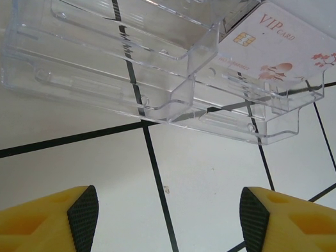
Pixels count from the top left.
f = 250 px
For a straight-on approach to the whitish VIP card at pixel (282,47), what lateral and vertical repositioning does the gripper need first?
right: 7.3 centimetres, then up: 3.4 centimetres

Along the gripper's pointing direction, would the whitish VIP card at pixel (282,47) lie beyond a 20 centimetres advance?
no

